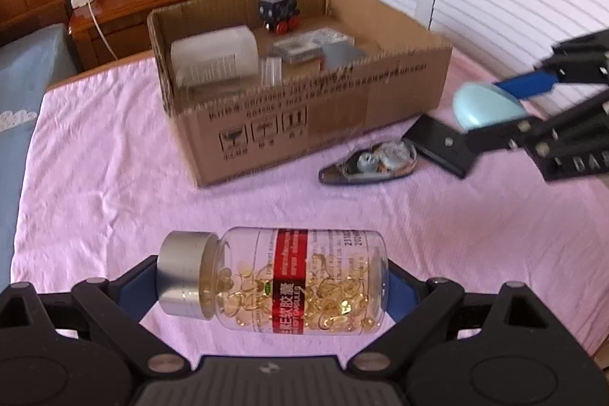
- I'd like to know the width of the pill bottle. Use centimetres. A rough figure will do. Use a full sentence.
- The real-world width of the pill bottle is close to 4 cm.
- The pill bottle and the pink sheet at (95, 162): which is further from the camera? Use a full sentence.
- Out of the pill bottle and the pink sheet, the one further from the camera is the pink sheet.
- How far from the camera would you say the cardboard box is, in centimetres? A rough figure will do. Use a full sentence.
- The depth of the cardboard box is 27 cm.
